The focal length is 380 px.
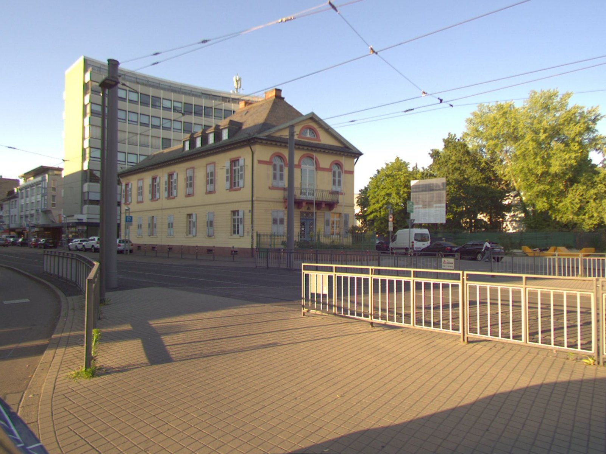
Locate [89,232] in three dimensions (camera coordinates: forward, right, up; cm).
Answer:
(6679, -3772, -103)

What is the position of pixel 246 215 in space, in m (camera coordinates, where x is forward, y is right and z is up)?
(29.43, -4.40, 0.88)

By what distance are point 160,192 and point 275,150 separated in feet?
52.0

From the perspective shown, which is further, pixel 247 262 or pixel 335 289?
pixel 247 262

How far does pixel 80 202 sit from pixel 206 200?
33555 mm

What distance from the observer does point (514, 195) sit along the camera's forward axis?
6078cm

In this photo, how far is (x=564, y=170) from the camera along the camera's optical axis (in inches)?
1975

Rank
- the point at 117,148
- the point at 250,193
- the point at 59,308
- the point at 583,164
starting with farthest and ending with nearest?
the point at 117,148 → the point at 583,164 → the point at 250,193 → the point at 59,308

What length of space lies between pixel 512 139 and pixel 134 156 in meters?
55.6

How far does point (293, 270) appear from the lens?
17.0m

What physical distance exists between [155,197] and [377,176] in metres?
47.9

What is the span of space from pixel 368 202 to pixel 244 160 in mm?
52199

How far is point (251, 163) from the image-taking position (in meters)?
29.2

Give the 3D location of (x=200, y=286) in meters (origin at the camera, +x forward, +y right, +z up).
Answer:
(11.74, -3.17, -1.81)

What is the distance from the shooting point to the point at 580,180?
5822cm

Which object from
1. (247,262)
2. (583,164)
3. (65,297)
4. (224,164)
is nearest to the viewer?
(65,297)

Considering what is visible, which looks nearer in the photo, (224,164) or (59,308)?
(59,308)

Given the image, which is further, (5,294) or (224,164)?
(224,164)

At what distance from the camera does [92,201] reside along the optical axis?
55583mm

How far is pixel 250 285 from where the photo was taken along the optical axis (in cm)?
1196

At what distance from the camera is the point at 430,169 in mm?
60801

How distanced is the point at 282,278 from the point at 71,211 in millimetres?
57093

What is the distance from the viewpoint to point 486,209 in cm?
5390
